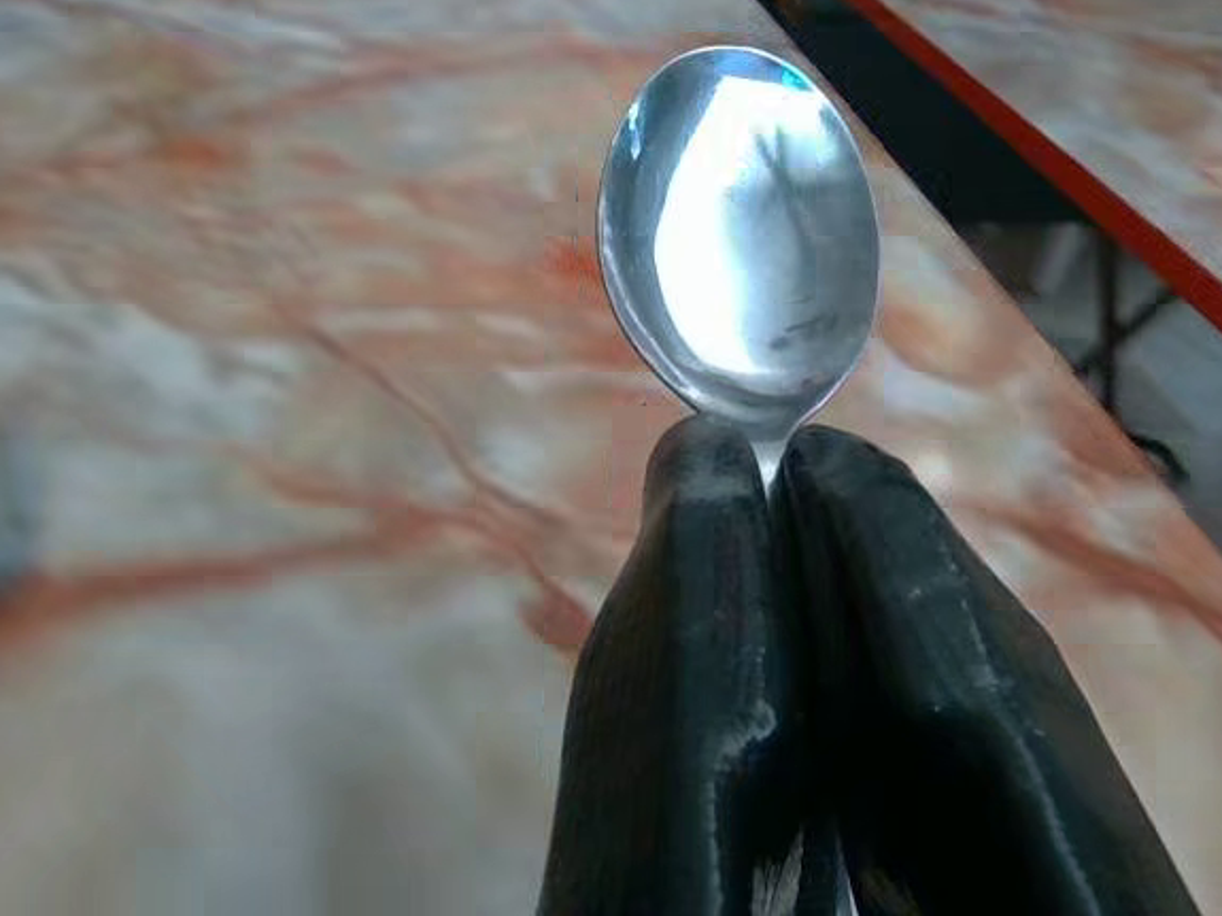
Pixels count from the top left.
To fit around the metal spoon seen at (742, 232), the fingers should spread 2 in.
